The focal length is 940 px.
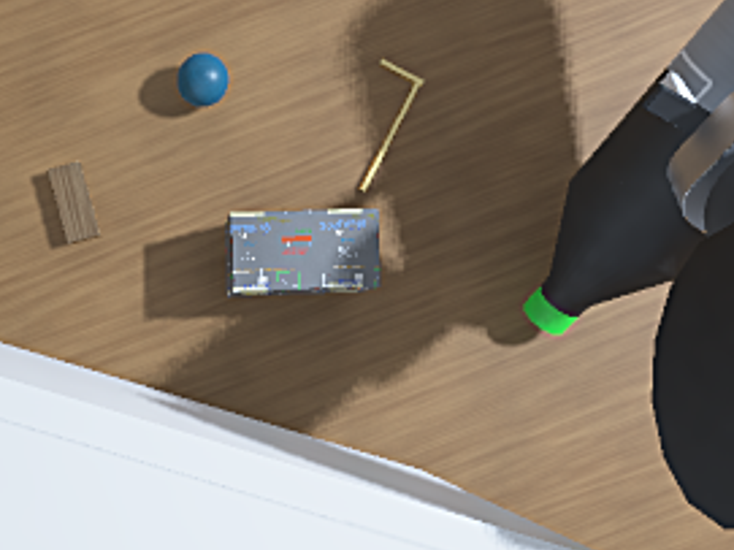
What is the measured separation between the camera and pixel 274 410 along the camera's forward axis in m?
0.61

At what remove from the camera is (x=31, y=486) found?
0.31m

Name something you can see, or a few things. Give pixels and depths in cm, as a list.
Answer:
- block [74, 201]: 58.0 cm
- ball [201, 79]: 58.3 cm

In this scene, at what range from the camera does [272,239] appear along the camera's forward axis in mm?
565

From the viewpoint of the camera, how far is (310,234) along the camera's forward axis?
0.57 metres

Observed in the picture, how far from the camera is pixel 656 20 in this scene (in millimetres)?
682

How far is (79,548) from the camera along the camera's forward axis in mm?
313
